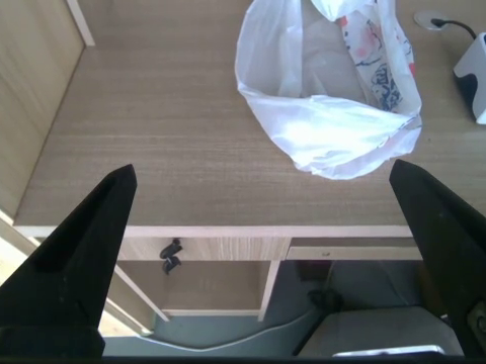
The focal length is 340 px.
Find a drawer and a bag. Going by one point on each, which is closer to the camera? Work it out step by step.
Drawer: at (140, 248), depth ~ 43.6 cm
Bag: at (326, 69), depth ~ 49.0 cm
Comparison: 43.6 < 49.0
Closer: drawer
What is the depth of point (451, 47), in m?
0.533
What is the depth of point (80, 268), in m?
0.088
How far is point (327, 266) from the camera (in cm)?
105.8
